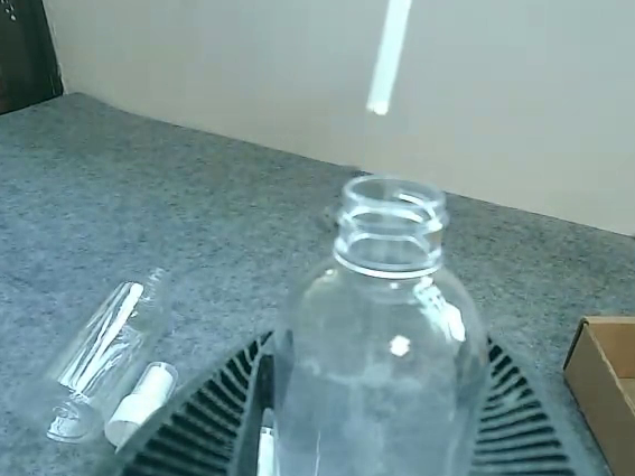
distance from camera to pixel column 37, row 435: 25.1 centimetres.
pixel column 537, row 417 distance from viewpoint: 9.3 centimetres.
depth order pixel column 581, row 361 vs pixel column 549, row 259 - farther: Pixel column 549, row 259.
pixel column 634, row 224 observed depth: 40.6 centimetres.
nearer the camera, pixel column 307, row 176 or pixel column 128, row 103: Pixel column 307, row 176.
